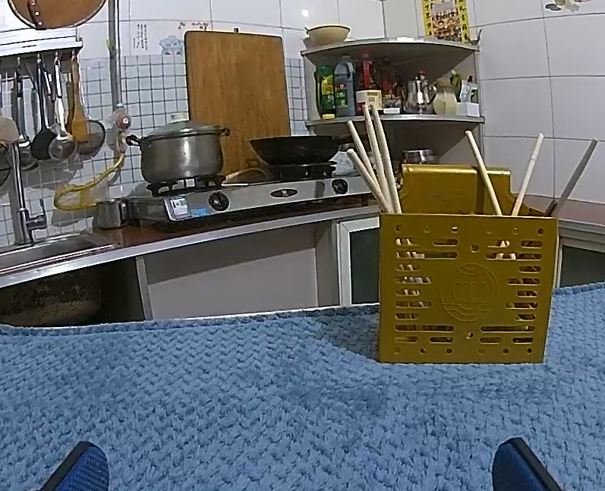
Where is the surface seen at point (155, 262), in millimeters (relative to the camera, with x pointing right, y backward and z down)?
(-357, -1112, 37)

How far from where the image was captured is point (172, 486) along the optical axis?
0.242 m

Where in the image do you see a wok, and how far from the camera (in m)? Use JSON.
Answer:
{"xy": [297, 147], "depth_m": 1.524}

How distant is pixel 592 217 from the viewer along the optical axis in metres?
1.158

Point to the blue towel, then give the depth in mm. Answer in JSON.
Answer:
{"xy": [266, 453], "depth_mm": 273}

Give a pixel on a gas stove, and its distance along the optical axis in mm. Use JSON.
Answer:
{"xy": [252, 195], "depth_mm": 1292}

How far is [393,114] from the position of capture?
185.9 cm

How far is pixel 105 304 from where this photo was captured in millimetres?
1128

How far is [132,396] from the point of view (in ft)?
1.146

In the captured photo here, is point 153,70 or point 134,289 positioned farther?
point 153,70

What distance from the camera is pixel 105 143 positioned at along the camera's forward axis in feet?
4.925

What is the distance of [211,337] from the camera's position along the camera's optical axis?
469 millimetres

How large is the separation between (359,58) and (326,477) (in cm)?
192.1

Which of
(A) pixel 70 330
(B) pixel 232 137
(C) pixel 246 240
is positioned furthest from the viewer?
(B) pixel 232 137

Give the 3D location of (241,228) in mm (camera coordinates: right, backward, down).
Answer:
(-154, -1193, -46)

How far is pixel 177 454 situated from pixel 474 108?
1932 millimetres

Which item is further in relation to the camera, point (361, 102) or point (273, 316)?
point (361, 102)

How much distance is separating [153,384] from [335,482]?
0.196 metres

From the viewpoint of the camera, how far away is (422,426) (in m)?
0.290

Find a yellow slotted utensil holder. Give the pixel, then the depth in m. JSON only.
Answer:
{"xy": [467, 289], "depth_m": 0.373}

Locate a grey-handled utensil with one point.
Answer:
[575,176]

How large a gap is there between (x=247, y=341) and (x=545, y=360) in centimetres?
28.9

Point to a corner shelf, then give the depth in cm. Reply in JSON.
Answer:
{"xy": [395, 80], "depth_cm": 196.4}
